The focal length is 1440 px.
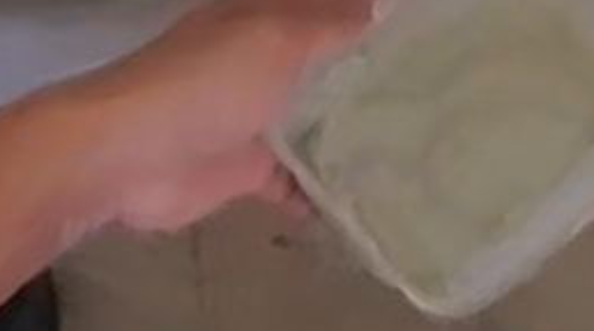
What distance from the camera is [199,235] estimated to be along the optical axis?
41.80 inches

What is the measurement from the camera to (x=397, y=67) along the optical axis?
61.9 cm

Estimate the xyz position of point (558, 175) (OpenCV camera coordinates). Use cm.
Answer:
(11.1, 0.4, 60.6)

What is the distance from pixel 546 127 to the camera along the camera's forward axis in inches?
24.24

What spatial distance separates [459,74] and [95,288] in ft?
1.652

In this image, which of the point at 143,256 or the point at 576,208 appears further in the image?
the point at 143,256

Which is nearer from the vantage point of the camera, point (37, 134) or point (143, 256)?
point (37, 134)

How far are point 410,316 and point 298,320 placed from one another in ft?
0.276

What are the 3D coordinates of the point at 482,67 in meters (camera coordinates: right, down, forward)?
(0.081, -0.043, 0.625)

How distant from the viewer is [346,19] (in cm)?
53.4

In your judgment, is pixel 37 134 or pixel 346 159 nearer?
pixel 37 134

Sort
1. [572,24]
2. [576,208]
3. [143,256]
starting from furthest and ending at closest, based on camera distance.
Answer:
[143,256]
[572,24]
[576,208]

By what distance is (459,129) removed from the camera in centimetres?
61.3

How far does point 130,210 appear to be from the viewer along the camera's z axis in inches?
20.38

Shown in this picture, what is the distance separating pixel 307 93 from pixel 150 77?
87 millimetres

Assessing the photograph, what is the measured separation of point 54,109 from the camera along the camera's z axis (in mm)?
508

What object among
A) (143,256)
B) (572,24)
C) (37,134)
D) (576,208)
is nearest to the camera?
(37,134)

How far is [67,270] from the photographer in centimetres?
105.6

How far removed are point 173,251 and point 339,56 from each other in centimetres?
50.4

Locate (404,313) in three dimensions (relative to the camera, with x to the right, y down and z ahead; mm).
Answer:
(79, 109, 1061)

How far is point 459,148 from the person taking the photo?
2.003 feet

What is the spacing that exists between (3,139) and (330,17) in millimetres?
125

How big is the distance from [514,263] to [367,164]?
0.087 meters
